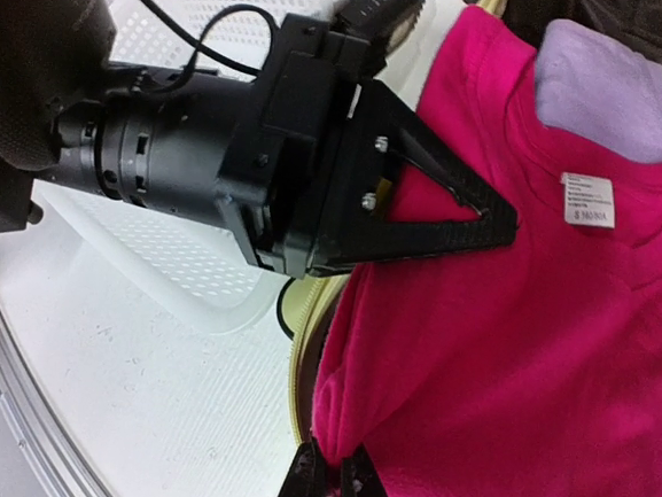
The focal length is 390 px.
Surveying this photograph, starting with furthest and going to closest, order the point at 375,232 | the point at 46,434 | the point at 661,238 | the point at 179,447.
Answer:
the point at 46,434 → the point at 179,447 → the point at 661,238 → the point at 375,232

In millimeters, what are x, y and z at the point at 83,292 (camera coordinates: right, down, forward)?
(-284, 48, 389)

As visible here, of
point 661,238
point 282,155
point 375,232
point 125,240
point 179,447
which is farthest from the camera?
point 179,447

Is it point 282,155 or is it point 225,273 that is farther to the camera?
point 225,273

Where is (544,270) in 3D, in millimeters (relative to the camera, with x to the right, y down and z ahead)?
(95, 9, 158)

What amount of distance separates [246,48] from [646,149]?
0.38 meters

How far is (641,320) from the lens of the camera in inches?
5.86

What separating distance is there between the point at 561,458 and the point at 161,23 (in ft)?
1.68

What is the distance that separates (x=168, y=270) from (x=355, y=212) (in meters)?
0.16

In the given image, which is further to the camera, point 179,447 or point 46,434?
point 46,434

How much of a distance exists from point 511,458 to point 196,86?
0.18m

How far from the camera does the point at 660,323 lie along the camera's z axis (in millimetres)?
146

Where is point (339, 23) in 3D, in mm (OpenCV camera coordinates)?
(4, -97, 152)

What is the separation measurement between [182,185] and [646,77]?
28.6 centimetres

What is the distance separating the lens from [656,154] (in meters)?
0.18

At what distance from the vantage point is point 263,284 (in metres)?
0.20

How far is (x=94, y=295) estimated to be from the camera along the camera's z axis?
38.1 cm

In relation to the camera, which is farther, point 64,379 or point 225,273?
point 64,379

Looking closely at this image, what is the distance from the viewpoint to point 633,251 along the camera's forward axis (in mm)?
159

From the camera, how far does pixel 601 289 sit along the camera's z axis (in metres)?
0.15

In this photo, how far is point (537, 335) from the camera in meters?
0.14

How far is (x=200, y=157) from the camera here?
0.394 feet

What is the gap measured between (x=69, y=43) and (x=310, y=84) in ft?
0.23
